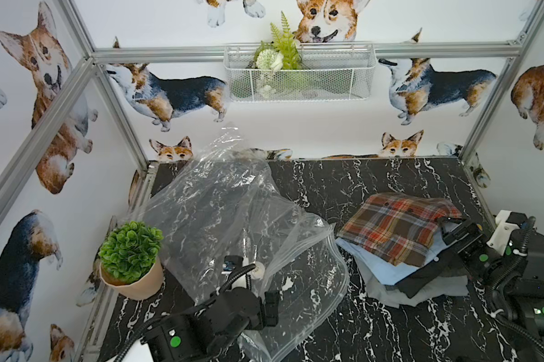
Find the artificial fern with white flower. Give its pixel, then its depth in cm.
(282, 53), 83.2 cm
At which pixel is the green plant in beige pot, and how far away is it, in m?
(131, 265), 0.825 m
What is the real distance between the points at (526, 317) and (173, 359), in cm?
52.1
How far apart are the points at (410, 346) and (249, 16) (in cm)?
93.4
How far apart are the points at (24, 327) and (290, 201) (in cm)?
73.2
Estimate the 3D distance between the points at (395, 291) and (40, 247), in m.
0.834
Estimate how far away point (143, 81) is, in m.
1.020
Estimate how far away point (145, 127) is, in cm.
114.9
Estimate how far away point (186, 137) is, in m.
1.202
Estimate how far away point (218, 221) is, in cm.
107.4
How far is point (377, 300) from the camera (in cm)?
89.4
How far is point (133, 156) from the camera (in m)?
1.208
